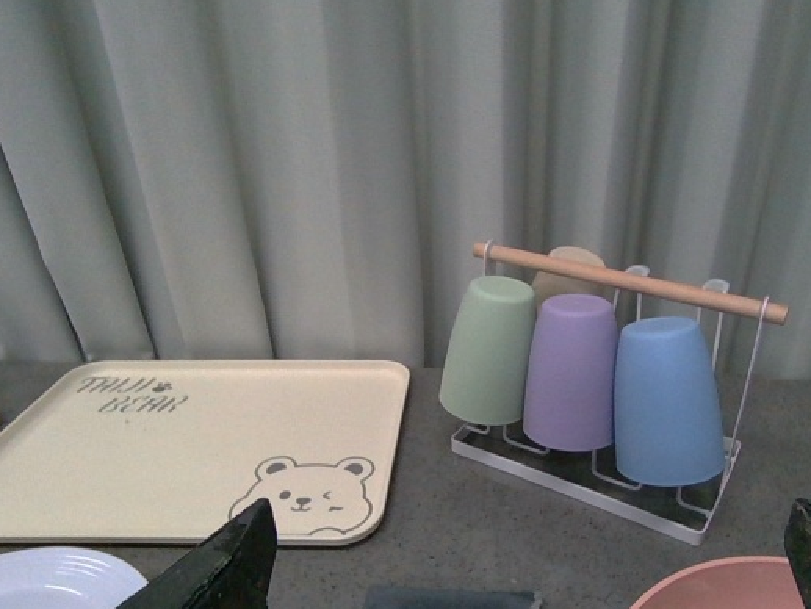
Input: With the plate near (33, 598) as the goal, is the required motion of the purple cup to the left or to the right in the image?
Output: Left.
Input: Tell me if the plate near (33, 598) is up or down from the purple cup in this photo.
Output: Down.
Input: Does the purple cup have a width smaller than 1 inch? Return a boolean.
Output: False
